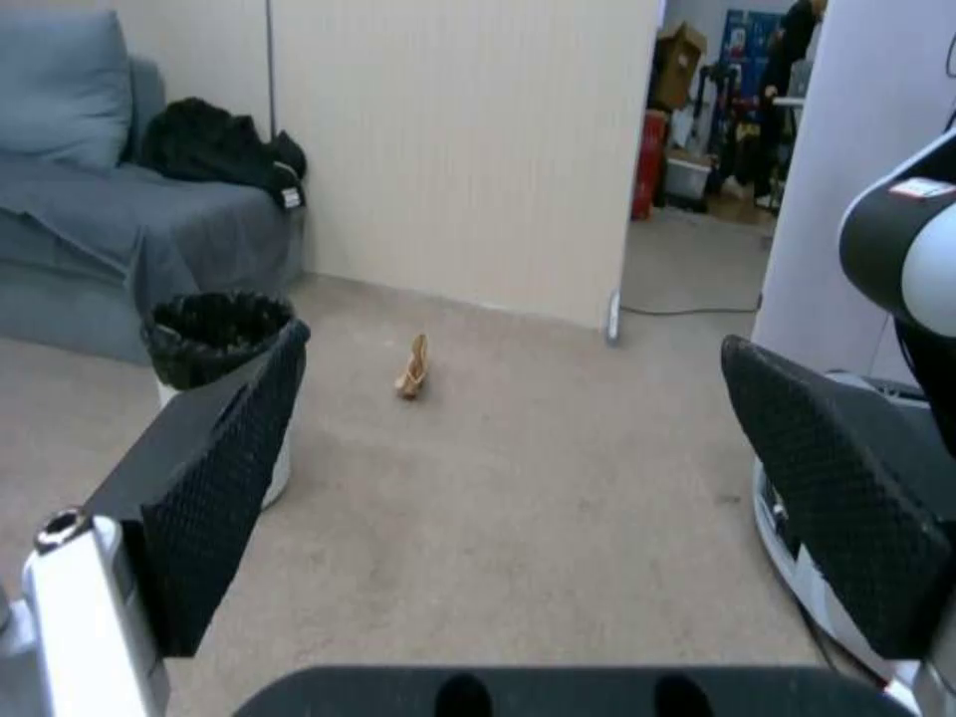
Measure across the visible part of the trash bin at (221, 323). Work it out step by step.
Physical span ≈ 23.6 cm
Opposite edges: (151, 359), (274, 298)
Span in pixels = √((274 − 151)² + (359 − 298)²) = 137 px
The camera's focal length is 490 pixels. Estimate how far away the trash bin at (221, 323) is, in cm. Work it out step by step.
Depth = focal length × physical span ÷ span in pixels = 490 × 23.6 ÷ 137 = 84.4 cm
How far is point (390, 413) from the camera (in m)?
1.179
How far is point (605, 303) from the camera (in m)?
1.762
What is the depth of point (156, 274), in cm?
113.9
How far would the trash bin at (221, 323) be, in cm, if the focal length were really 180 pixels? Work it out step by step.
Depth = focal length × physical span ÷ span in pixels = 180 × 23.6 ÷ 137 = 31.0 cm
